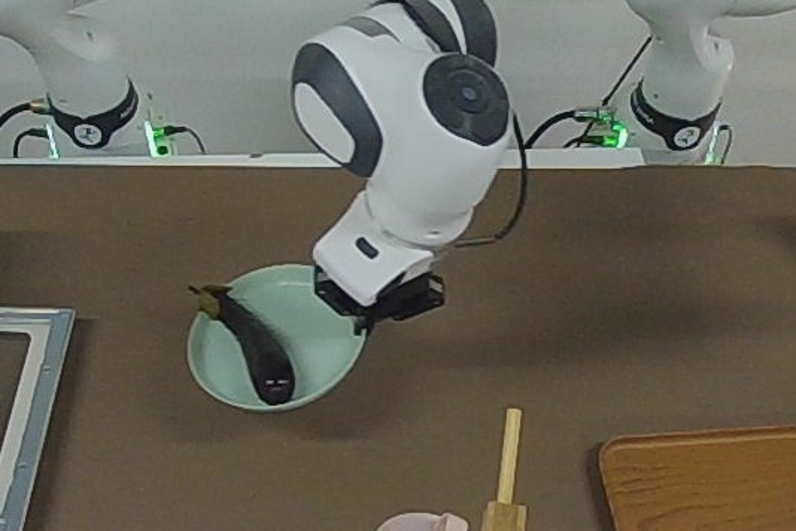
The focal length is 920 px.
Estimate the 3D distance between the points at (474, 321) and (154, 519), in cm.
43.2
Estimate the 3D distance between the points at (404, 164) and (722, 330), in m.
0.57
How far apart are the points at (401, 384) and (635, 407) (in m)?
0.26
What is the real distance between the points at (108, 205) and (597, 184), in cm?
65.0
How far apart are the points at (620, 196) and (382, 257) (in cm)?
60.2
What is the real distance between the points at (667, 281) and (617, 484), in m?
0.30
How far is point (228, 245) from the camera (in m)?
1.16
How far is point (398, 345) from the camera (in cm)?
107.3
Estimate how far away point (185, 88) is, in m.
1.89
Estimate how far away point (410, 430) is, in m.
1.01
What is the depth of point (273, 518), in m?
0.94
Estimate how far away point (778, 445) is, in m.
1.00
